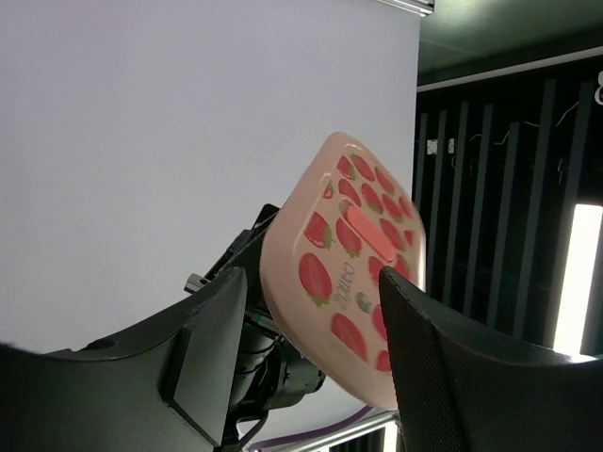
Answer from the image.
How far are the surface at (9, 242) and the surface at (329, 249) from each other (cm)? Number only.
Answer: 58.3
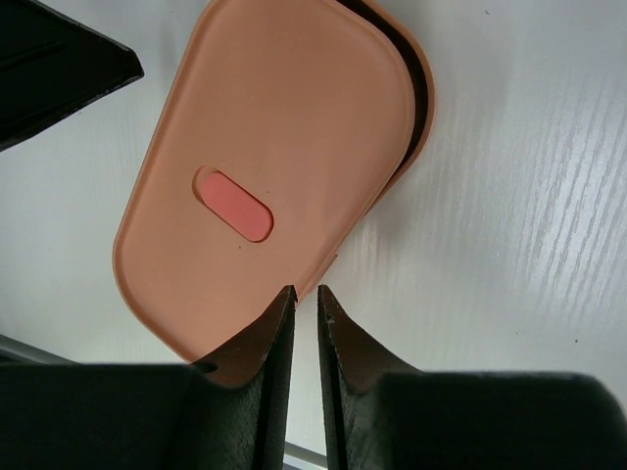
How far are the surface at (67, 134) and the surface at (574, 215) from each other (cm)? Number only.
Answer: 31.9
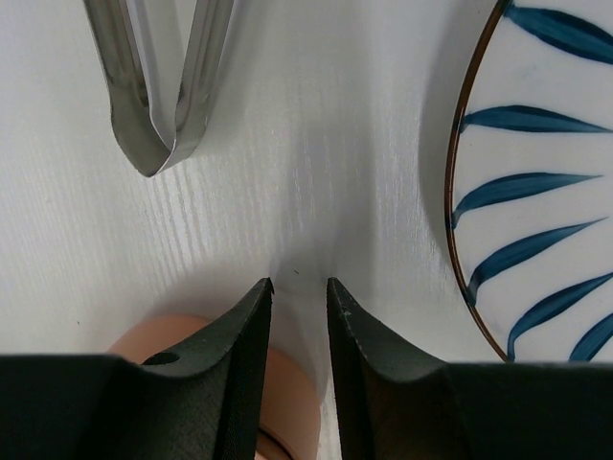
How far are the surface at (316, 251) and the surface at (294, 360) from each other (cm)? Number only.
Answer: 5.5
